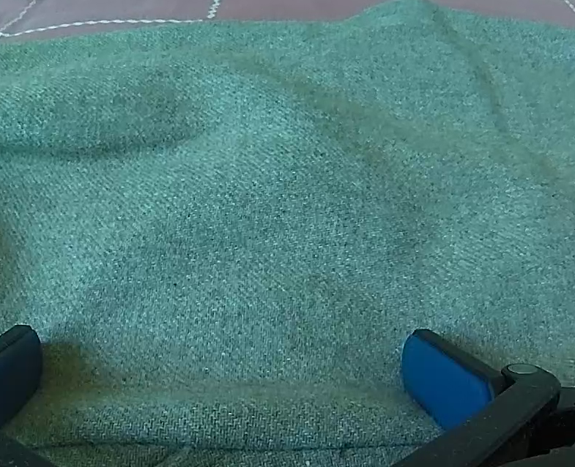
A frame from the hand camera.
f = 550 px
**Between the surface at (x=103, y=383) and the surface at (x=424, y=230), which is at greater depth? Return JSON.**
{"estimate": "surface at (x=424, y=230)"}

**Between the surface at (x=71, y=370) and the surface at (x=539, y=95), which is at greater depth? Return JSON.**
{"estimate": "surface at (x=539, y=95)"}

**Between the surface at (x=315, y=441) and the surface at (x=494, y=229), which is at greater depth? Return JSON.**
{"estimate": "surface at (x=494, y=229)"}

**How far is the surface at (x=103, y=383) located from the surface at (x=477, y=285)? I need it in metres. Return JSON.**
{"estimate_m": 0.106}

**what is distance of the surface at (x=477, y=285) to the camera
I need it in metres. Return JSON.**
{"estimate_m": 0.153}

